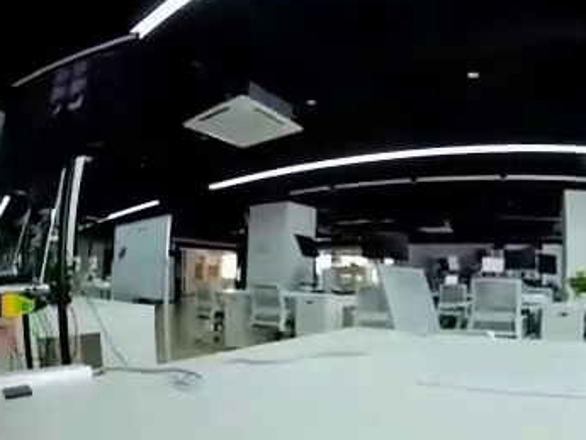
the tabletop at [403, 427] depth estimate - 34 cm
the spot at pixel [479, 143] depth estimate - 367 cm
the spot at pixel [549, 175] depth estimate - 419 cm
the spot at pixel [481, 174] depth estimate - 464 cm
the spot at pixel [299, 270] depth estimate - 544 cm
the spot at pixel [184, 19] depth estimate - 235 cm
